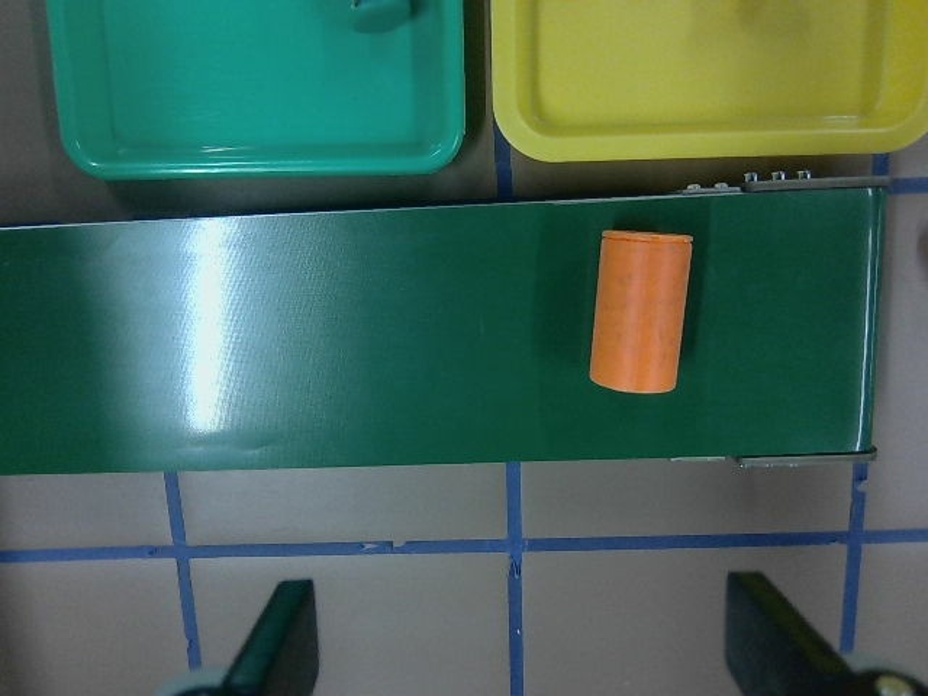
Left of the end effector or right of it, where's the orange cylinder @ (643, 264)? Answer in a sentence.
In the photo, the orange cylinder @ (643, 264) is found to the right of the gripper.
End effector frame, image vertical: up or down toward the orange cylinder @ (643, 264)? Answer in a sentence.
In the wrist camera image, pointing straight at the orange cylinder @ (643, 264) requires the gripper to move up.
Distance from the jaw tips to the orange cylinder @ (643, 264) along the approach axis, in metres? Answer in a sentence.
Ignoring sideways offset, the orange cylinder @ (643, 264) is ahead of the fingertips along the gripper's pointing direction by 0.192 meters.
